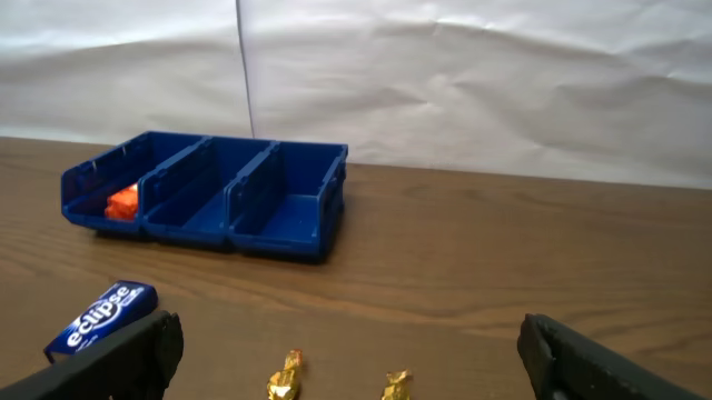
<question>To push the blue pack off the nearer of the photo's left and right edges, which side of it do I poke, right or left?</question>
<answer>Right.</answer>
<question>Moving the blue pack the least distance sideways to touch a side border, which border, right or left, would it touch?</question>
<answer>Left.</answer>
